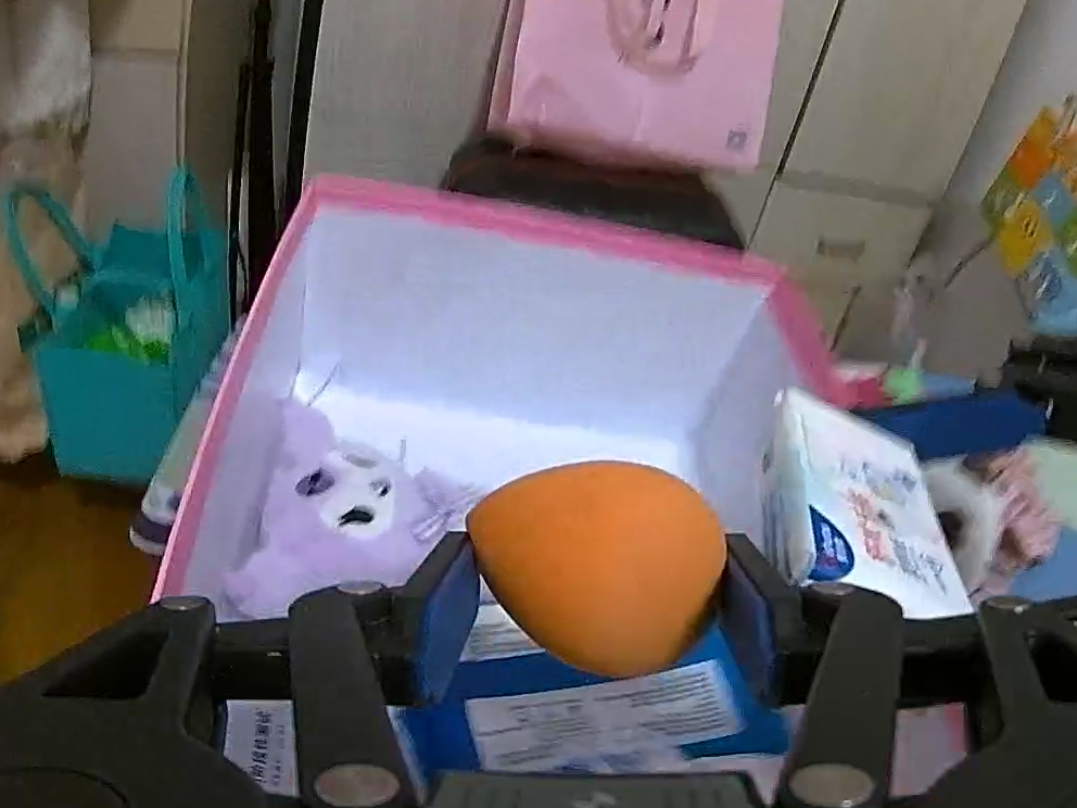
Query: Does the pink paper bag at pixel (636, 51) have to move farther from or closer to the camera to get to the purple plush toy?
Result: closer
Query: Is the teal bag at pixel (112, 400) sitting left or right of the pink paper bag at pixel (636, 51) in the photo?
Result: left
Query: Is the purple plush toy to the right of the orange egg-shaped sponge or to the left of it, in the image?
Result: left
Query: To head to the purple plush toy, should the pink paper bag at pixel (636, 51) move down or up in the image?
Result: down
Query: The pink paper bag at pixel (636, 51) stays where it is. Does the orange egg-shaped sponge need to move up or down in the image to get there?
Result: up
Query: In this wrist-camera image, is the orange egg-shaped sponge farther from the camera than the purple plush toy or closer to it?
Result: closer
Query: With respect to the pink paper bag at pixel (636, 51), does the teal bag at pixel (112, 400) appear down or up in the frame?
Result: down
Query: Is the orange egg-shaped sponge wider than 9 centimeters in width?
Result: no
